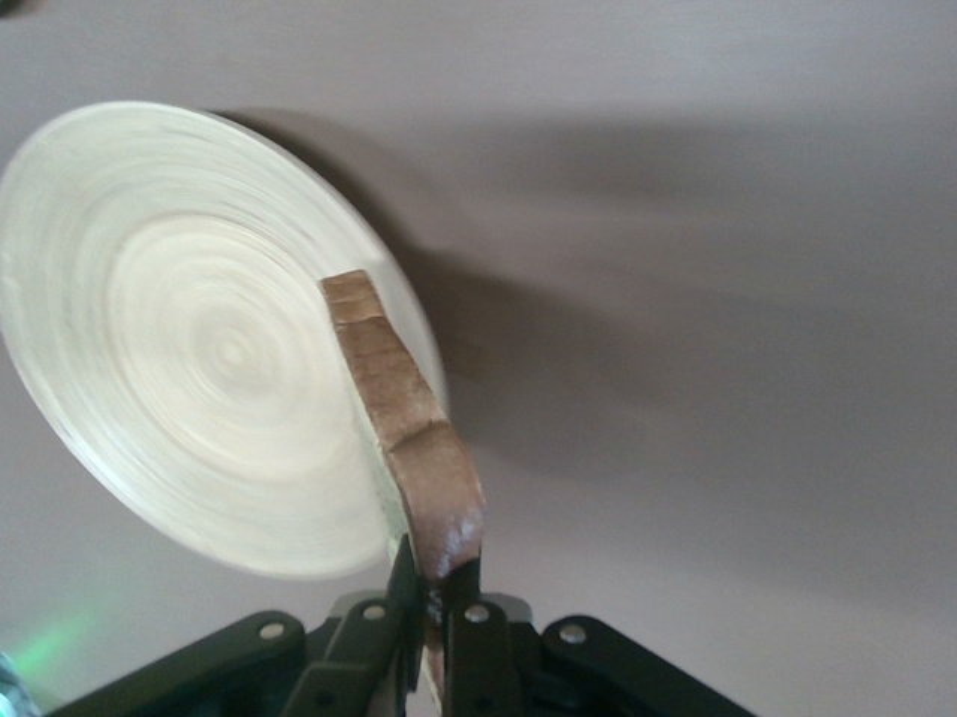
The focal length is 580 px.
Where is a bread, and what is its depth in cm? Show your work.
Pixel: (411, 448)
Endpoints: (376, 433), (443, 410)
Size in pixels = √((443 - 376)² + (433 - 410)²) = 71 px
Real size ≈ 1.8 cm
Distance = focal length × real size / size in pixels = 580 × 1.8 / 71 = 14.7 cm
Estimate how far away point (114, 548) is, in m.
0.520
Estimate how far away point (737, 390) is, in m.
0.299
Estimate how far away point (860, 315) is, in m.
0.267
